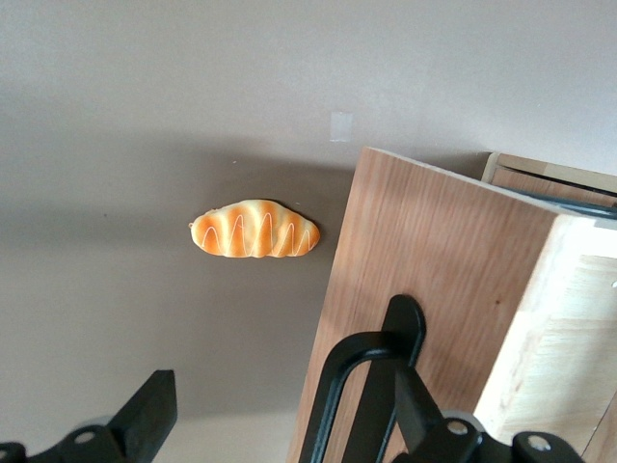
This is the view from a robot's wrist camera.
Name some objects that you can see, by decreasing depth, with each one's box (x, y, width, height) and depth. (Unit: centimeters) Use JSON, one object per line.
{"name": "bread loaf", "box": [189, 200, 131, 58], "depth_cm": 37.1}
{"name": "wooden drawer", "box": [287, 149, 330, 314], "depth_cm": 12.0}

